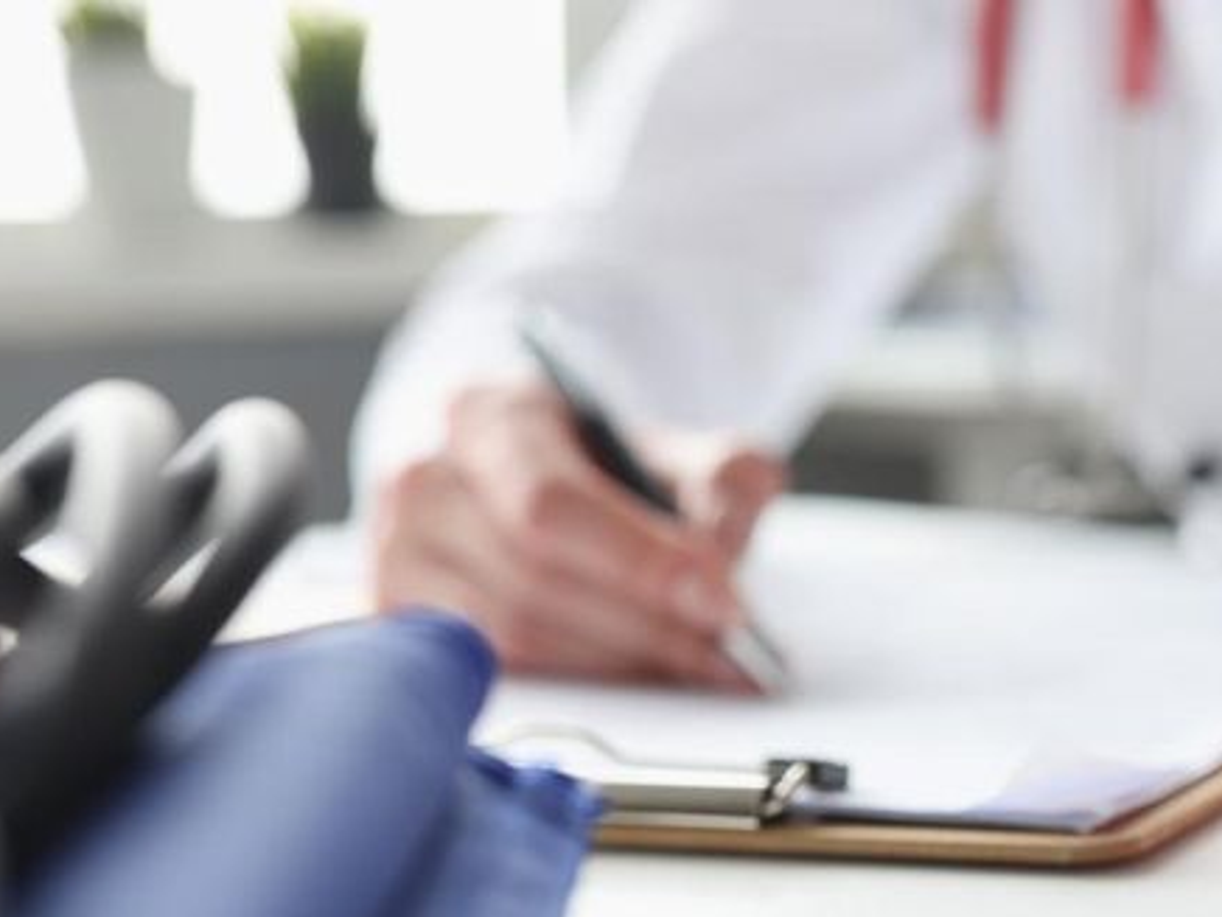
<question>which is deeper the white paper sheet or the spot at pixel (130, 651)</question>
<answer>white paper sheet</answer>
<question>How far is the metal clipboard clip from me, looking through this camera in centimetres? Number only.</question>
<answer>79.7</answer>
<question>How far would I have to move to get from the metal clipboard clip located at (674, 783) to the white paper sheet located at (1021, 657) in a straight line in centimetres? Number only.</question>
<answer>23.0</answer>
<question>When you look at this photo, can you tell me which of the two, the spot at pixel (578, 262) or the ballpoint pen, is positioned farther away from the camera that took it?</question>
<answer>spot at pixel (578, 262)</answer>
